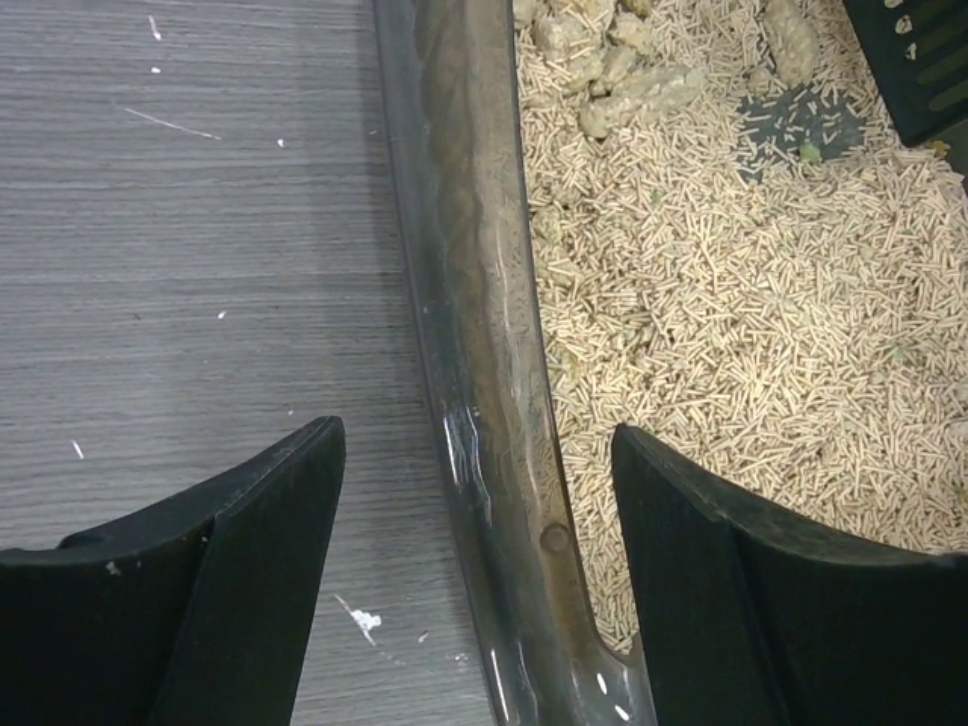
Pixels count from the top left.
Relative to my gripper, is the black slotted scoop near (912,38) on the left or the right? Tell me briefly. Should be right.
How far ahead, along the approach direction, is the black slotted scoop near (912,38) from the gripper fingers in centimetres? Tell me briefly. 17.2 cm ahead.
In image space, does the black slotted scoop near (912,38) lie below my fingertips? No.
